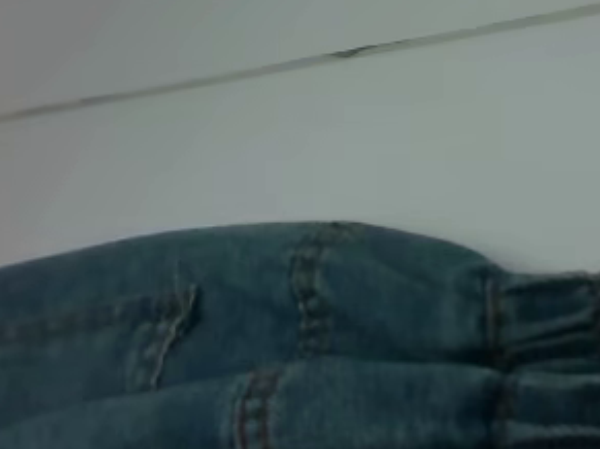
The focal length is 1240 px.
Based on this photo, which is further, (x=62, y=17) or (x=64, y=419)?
(x=62, y=17)

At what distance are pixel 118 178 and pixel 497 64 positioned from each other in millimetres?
138

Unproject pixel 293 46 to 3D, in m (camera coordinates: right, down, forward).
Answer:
(-0.002, -0.062, 0.432)

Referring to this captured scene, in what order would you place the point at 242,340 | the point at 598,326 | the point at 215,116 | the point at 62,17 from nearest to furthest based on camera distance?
the point at 598,326
the point at 242,340
the point at 215,116
the point at 62,17

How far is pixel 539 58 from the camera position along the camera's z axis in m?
0.363

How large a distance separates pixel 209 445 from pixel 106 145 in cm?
18.0

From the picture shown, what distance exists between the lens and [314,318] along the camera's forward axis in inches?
12.40

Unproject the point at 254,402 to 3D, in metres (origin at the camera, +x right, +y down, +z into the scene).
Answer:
(-0.010, 0.040, 0.286)

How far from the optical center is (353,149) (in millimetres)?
376

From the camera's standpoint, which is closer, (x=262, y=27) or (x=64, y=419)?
(x=64, y=419)

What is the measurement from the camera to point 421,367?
27.2 cm

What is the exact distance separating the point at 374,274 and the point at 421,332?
0.024 meters

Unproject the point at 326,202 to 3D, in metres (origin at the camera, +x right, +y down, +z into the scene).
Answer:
(0.008, -0.006, 0.365)

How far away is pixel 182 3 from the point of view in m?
0.494

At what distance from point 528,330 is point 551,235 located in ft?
0.153

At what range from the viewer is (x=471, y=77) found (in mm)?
373

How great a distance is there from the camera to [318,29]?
17.00 inches

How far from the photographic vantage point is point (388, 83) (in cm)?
39.1

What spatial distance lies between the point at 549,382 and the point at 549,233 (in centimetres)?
6.4

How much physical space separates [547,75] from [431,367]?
121 millimetres

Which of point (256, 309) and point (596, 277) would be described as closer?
point (596, 277)

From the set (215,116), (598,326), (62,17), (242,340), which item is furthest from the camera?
(62,17)

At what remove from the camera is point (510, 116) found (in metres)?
0.352
